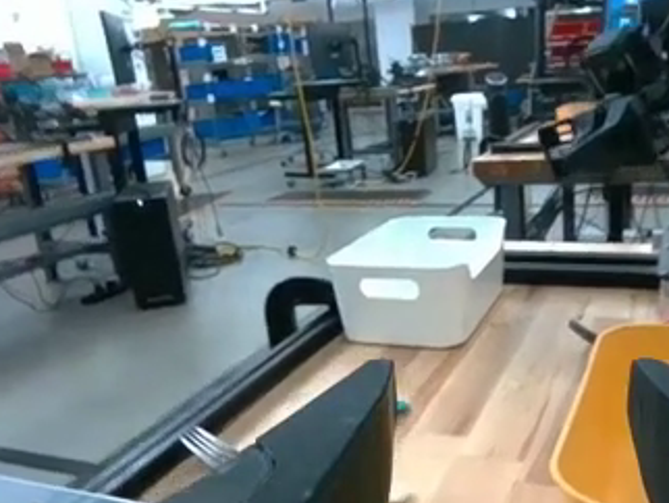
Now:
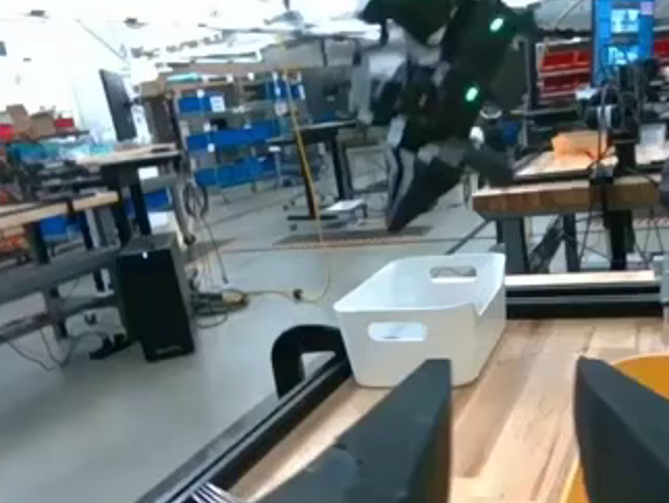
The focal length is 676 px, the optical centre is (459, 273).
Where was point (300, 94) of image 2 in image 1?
[303, 49]
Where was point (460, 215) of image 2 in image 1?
[459, 181]
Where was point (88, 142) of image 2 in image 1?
[86, 85]
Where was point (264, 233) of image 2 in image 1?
[261, 188]
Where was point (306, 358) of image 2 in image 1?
[300, 310]
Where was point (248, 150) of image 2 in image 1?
[248, 103]
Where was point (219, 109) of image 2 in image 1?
[220, 59]
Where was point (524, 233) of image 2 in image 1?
[523, 202]
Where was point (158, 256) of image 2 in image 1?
[153, 205]
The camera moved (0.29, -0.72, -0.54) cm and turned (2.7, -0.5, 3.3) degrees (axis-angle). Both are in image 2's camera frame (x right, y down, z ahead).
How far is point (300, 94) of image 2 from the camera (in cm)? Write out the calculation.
Same point in image 1: (303, 49)
Lens distortion: small
Corrected for the turn = (303, 49) rotated by (-2.7, 0.5, -3.3) degrees = (300, 93)
Parallax in y = 93 - 94 = -1 px, too small to triangulate
Depth ≈ 535.8 cm
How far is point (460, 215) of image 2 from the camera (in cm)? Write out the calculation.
Same point in image 1: (459, 181)
Lens distortion: small
Corrected for the turn = (459, 181) rotated by (-2.7, 0.5, -3.3) degrees = (461, 213)
Parallax in y = 213 - 215 = -2 px, too small to triangulate
Depth ≈ 576.6 cm
